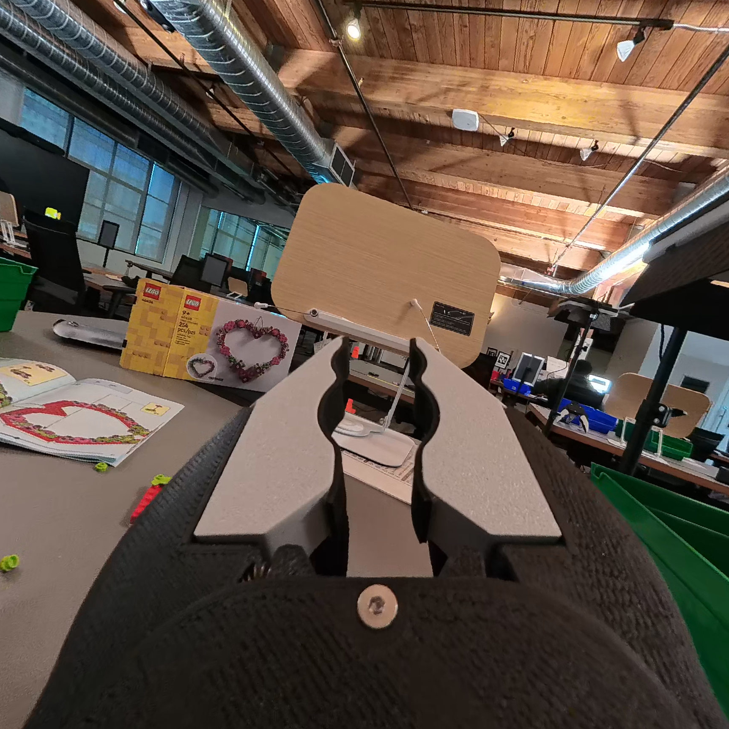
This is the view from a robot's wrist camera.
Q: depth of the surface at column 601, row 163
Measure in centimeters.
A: 370.5 cm
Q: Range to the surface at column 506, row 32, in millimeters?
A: 2679 mm
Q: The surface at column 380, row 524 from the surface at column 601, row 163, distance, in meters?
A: 4.909 m
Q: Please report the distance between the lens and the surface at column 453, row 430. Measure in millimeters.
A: 86 mm
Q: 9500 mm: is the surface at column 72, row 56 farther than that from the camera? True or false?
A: false
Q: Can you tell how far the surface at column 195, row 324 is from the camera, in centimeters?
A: 54.8 cm
